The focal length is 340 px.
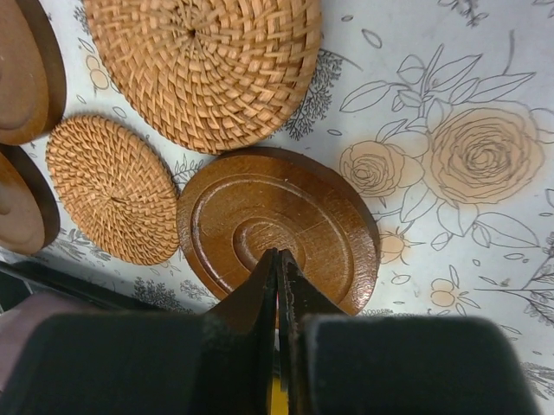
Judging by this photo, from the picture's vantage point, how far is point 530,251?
13.6cm

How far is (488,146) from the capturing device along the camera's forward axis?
12.2cm

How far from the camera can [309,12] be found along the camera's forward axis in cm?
11.7

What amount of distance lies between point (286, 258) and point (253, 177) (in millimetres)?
46

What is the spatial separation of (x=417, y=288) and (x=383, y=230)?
0.036 m

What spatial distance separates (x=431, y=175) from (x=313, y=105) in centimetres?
5.5

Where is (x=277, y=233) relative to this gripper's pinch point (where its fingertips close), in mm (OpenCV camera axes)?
(-1, -8, 20)

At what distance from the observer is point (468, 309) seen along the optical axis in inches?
6.28

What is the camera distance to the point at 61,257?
273 mm

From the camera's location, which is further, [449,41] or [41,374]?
[449,41]

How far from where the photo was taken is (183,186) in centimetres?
18.7

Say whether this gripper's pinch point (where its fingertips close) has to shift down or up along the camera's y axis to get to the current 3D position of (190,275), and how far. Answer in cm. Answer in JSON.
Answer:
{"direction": "down", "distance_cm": 2.4}

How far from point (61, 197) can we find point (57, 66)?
0.087 meters

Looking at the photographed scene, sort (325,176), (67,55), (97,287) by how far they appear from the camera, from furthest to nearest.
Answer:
(97,287), (67,55), (325,176)

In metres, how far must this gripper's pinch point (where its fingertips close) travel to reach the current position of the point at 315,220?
0.023

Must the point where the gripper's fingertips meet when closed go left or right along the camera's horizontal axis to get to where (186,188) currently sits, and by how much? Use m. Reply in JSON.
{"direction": "left", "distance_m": 0.047}

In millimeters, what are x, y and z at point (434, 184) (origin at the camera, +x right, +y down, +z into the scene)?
(62, -11, 136)

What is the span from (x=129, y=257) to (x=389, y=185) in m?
0.172

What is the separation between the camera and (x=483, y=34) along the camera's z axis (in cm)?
10.7

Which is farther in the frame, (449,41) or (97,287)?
(97,287)

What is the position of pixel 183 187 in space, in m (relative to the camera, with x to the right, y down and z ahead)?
(-0.053, -0.013, 0.187)

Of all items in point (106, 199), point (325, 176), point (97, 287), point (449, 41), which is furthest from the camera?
point (97, 287)

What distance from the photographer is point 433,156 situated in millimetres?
131

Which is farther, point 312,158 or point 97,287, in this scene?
point 97,287

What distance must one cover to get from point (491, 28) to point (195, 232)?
0.156m

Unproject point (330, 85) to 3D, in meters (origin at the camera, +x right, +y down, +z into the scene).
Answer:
(0.020, -0.049, 0.131)

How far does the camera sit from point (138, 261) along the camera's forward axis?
0.223 meters
